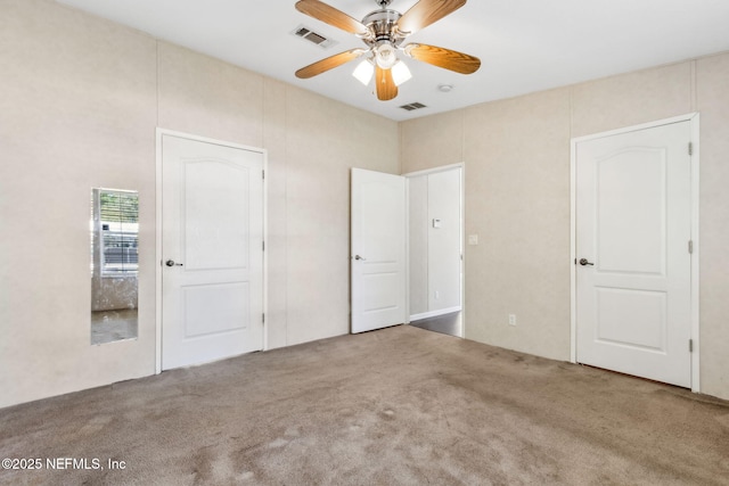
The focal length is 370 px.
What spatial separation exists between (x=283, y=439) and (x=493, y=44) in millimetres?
3257

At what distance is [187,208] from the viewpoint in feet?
10.8

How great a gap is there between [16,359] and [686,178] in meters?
5.16

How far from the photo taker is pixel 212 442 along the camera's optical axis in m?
2.11

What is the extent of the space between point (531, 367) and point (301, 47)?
3.54m

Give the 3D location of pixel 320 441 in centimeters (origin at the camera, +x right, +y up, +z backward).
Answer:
(-25, -114, -212)

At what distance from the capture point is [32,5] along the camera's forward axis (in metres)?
2.56

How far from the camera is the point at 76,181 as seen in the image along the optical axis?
2.74 metres

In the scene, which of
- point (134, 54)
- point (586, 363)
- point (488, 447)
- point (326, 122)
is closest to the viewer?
point (488, 447)

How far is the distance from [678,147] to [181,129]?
4.21 m

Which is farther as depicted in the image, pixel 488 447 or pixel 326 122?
pixel 326 122

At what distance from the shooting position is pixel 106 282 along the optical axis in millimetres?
2854

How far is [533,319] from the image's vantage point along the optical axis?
386cm

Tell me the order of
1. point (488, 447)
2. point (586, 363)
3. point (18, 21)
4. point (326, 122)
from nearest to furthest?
point (488, 447) → point (18, 21) → point (586, 363) → point (326, 122)

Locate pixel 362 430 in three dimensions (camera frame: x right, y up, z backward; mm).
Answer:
(-10, -1145, -2242)

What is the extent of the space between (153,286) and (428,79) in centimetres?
318

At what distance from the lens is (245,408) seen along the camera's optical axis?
254cm

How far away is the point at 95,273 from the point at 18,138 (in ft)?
3.41

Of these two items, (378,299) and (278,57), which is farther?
(378,299)

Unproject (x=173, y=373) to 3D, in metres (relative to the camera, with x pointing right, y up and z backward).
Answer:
(-1.62, -1.11, -3.12)

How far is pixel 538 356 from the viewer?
3.78 meters

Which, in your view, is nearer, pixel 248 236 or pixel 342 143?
pixel 248 236

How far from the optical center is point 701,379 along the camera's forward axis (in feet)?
9.55
